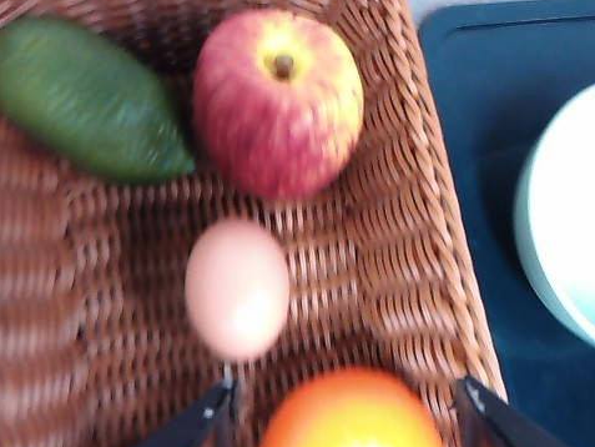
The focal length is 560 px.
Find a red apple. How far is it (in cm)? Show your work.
Pixel: (277, 98)
Edge pixels: (278, 10), (278, 197)
Span in the image = 197 − 10 = 187 px
Physical span ≈ 7.5 cm
Distance = focal length × physical span / span in the image = 560 × 7.5 / 187 = 22.5 cm
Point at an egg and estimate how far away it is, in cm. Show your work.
Pixel: (238, 277)
Edge pixels: (237, 219), (237, 361)
Span in the image = 361 − 219 = 142 px
Physical span ≈ 6.0 cm
Distance = focal length × physical span / span in the image = 560 × 6.0 / 142 = 23.7 cm
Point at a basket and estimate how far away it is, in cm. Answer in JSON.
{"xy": [71, 353], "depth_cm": 24.1}
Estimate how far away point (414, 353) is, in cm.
25.7
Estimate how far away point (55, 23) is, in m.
0.22
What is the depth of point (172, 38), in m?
0.27
